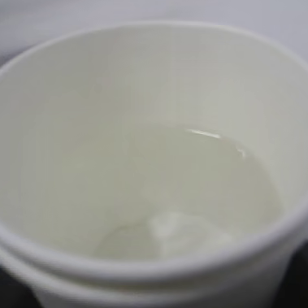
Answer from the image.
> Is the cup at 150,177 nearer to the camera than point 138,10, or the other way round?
cup at 150,177
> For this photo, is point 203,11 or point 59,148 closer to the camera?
point 59,148
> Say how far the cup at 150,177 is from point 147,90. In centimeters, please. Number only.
3.1
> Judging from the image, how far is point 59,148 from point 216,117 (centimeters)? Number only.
4.5
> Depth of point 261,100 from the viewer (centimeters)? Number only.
10.1
